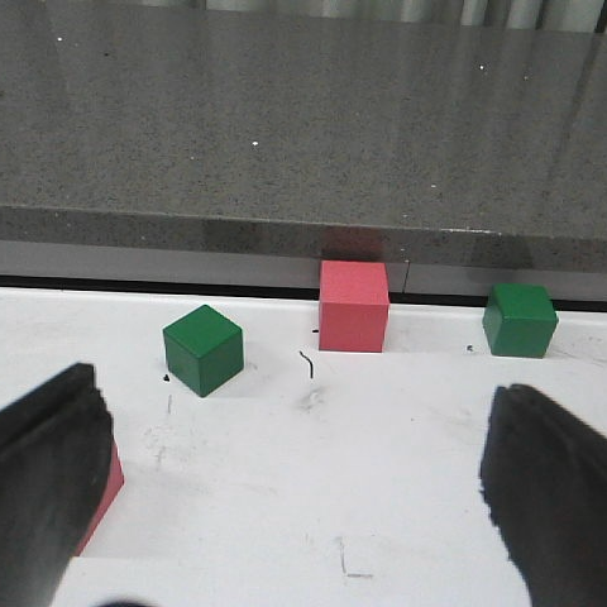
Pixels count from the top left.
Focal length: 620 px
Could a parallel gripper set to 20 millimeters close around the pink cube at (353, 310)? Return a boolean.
False
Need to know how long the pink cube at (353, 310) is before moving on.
Roughly 82 millimeters.
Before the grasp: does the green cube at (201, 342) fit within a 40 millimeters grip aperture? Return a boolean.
False
